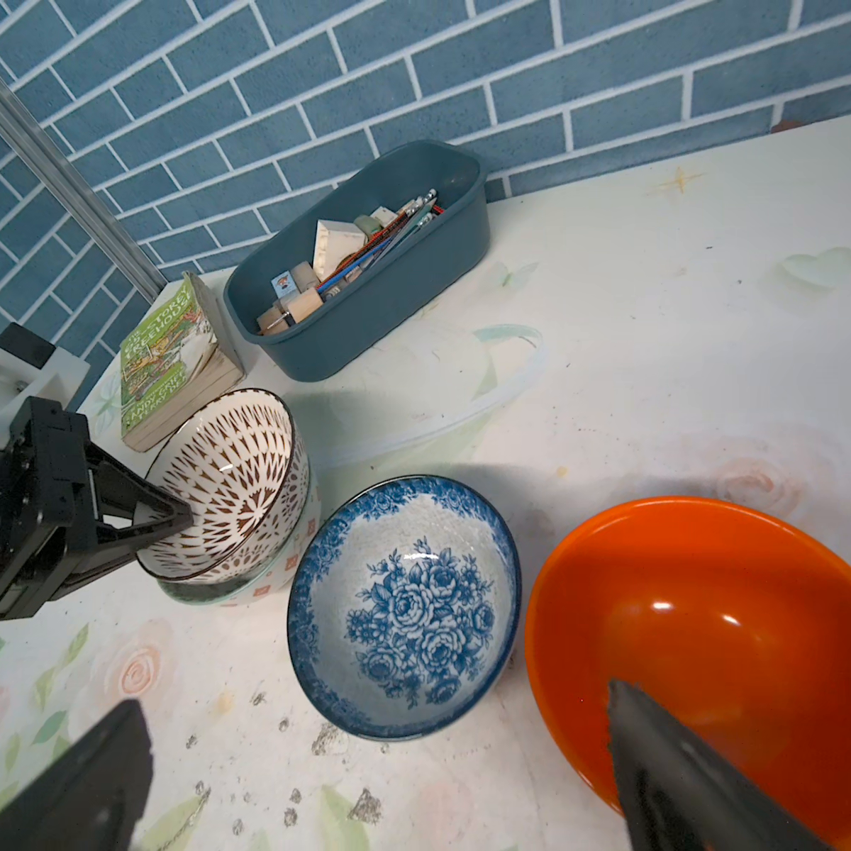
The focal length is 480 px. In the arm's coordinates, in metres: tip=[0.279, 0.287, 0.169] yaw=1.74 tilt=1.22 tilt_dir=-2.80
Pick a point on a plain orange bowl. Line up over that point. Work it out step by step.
Plain orange bowl: at (690, 601)
Going straight down, the gripper lands at: (527, 808)
Error right in the image ≈ 0.086 m
Error up in the image ≈ 0.062 m
Image right, in the arm's axes = (cos(yaw), sin(yaw)) = (cos(1.74), sin(1.74)) = (-0.168, 0.986)
Image up, in the arm's axes = (-sin(yaw), cos(yaw)) = (-0.986, -0.168)
Move = error right × image right + error up × image up = 0.086 × (-0.168, 0.986) + 0.062 × (-0.986, -0.168) = (-0.076, 0.074) m
Goal = tip + move = (0.279, 0.287) + (-0.076, 0.074) = (0.203, 0.361) m
Length of the move = √((-0.076)² + 0.074²) = 0.106 m
Already lined up (within 0.02 m)? 0.106 ≥ 0.02, so no
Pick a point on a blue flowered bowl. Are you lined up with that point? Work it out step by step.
Blue flowered bowl: at (406, 592)
Going straight down, the gripper lands at: (527, 808)
Error right in the image ≈ -0.045 m
Error up in the image ≈ 0.093 m
Image right, in the arm's axes = (cos(yaw), sin(yaw)) = (cos(1.74), sin(1.74)) = (-0.168, 0.986)
Image up, in the arm's axes = (-sin(yaw), cos(yaw)) = (-0.986, -0.168)
Move = error right × image right + error up × image up = -0.045 × (-0.168, 0.986) + 0.093 × (-0.986, -0.168) = (-0.084, -0.060) m
Goal = tip + move = (0.279, 0.287) + (-0.084, -0.060) = (0.195, 0.227) m
Length of the move = √((-0.084)² + (-0.060)²) = 0.103 m
Lined up (within 0.02 m)? 0.103 ≥ 0.02, so no
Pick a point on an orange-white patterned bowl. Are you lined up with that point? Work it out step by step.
Orange-white patterned bowl: at (231, 462)
Going straight down, the gripper lands at: (527, 808)
Error right in the image ≈ -0.150 m
Error up in the image ≈ 0.178 m
Image right, in the arm's axes = (cos(yaw), sin(yaw)) = (cos(1.74), sin(1.74)) = (-0.168, 0.986)
Image up, in the arm's axes = (-sin(yaw), cos(yaw)) = (-0.986, -0.168)
Move = error right × image right + error up × image up = -0.150 × (-0.168, 0.986) + 0.178 × (-0.986, -0.168) = (-0.150, -0.178) m
Goal = tip + move = (0.279, 0.287) + (-0.150, -0.178) = (0.129, 0.109) m
Length of the move = √((-0.150)² + (-0.178)²) = 0.233 m
Lined up (within 0.02 m)? 0.233 ≥ 0.02, so no
